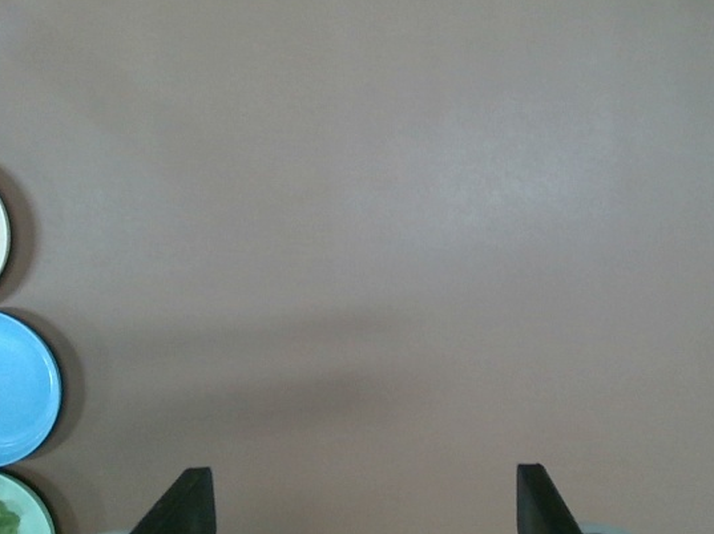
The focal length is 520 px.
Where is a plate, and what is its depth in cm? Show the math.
Position in the image: (15, 368)
Edges: (16, 319), (16, 460)
Span in the image = 460 - 319 = 141 px
True span ≈ 17.7 cm
Depth = focal length × true span / span in the image = 520 × 17.7 / 141 = 65.3 cm
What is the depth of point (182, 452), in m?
0.645
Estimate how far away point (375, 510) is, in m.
0.643
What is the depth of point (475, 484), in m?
0.636
